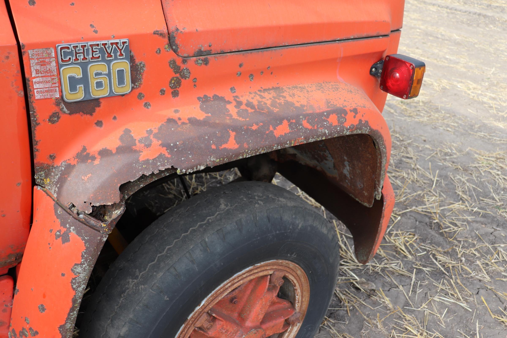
Operator: camera to the chevy c60 badge distance pls
1: 0.81 metres
2: 4.72 metres
3: 2.63 metres
4: 1.46 metres
Robot: 4
Operator: camera to pixel x=325, y=251 distance pls
1: 0.38 metres
2: 1.18 metres
3: 0.66 metres
4: 2.08 metres
Robot: 4
Operator: camera to pixel x=263, y=52 distance pls
1: 2.97 metres
2: 1.74 metres
Robot: 2
Operator: camera to pixel x=102, y=6 distance pls
1: 0.73 metres
2: 0.36 metres
3: 2.96 metres
4: 1.47 metres
Robot: 4
Operator: camera to pixel x=107, y=51 distance pls
1: 0.75 metres
2: 0.38 metres
3: 1.46 metres
4: 2.85 metres
Robot: 3
Operator: Next, the distance between pixel x=107, y=51 and the chevy c60 badge near x=94, y=69.
1: 0.05 metres
2: 0.09 metres
Robot: 1
